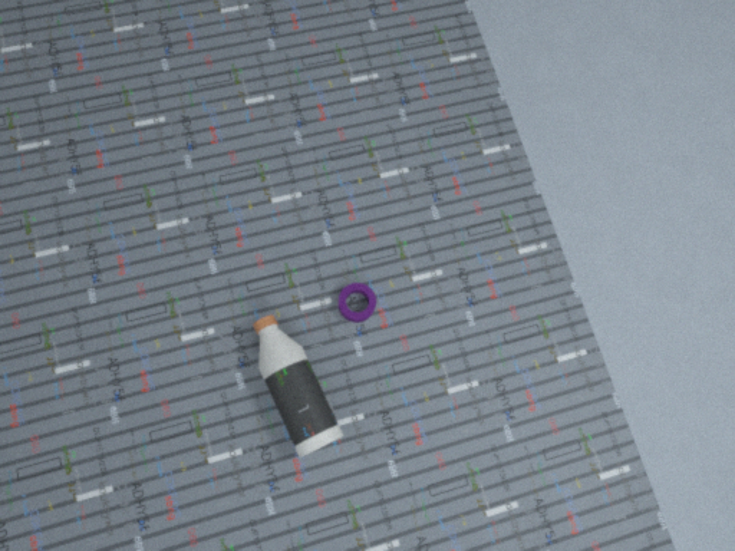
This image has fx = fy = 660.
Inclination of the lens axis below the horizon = 73°
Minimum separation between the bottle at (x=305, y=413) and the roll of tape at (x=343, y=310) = 7.4 centimeters
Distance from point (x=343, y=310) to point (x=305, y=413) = 15.6 centimeters
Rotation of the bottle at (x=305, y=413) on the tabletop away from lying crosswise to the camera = 64°
